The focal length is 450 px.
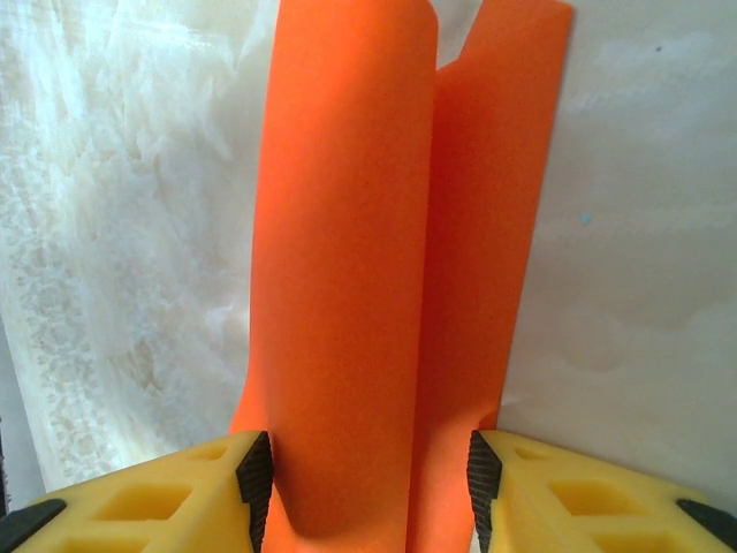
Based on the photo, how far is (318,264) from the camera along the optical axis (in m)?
0.08

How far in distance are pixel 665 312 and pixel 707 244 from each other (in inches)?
0.44

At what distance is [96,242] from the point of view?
9.72 inches

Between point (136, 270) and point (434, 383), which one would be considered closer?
point (434, 383)

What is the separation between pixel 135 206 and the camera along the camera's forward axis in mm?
198

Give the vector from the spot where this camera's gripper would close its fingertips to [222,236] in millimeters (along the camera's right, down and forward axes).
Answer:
(-49, -50, 57)

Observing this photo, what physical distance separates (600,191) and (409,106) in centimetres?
3.3

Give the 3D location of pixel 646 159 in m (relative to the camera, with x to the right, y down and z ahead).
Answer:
(0.040, -0.017, 0.064)

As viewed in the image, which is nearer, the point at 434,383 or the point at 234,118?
the point at 434,383

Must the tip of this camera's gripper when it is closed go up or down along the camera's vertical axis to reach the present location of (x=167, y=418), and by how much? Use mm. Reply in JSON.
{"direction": "down", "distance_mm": 33}

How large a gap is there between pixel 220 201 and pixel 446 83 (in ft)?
0.30

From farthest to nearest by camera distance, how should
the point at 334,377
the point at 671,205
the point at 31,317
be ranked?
the point at 31,317 → the point at 334,377 → the point at 671,205

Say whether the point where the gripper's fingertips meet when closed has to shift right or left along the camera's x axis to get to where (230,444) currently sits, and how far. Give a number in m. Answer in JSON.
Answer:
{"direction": "left", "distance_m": 0.026}

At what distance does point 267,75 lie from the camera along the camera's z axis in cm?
11.8

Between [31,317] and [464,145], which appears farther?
[31,317]

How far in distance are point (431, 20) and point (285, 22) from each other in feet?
0.09

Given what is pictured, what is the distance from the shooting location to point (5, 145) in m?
0.36

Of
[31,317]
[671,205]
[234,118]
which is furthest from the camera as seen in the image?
[31,317]

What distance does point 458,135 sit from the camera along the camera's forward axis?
82 mm

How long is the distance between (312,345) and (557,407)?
4.6 centimetres

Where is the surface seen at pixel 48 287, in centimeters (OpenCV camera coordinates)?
(-25.4, 0.5, 35.6)

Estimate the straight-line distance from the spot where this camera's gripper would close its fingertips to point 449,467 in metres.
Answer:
0.02

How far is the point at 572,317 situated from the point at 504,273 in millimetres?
14

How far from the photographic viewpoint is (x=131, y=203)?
200 mm

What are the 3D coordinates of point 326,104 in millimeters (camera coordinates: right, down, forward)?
(-7, -30, 77)

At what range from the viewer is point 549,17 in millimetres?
69

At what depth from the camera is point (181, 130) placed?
0.16 m
